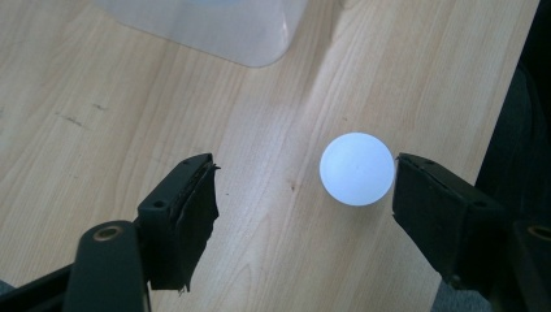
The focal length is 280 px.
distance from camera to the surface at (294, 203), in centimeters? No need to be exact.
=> Close to 21 centimeters.
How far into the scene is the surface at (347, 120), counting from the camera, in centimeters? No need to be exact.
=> Its depth is about 21 centimeters.
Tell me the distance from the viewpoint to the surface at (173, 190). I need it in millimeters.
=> That's 76 millimeters.
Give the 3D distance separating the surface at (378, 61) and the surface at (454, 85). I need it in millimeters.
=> Estimated: 55 millimeters.
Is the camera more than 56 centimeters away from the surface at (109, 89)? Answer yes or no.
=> No.
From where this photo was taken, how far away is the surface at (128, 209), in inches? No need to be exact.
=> Looks like 9 inches.
